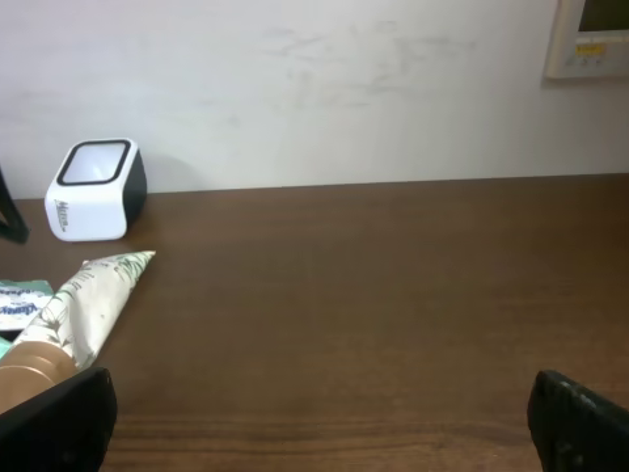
Suppose someone nudged the tube closer to the gripper. In the camera's view, would it shift right or left? Answer: right
If the tube were pushed a little toward the right edge of the frame, would it get farther from the centre? Answer: no
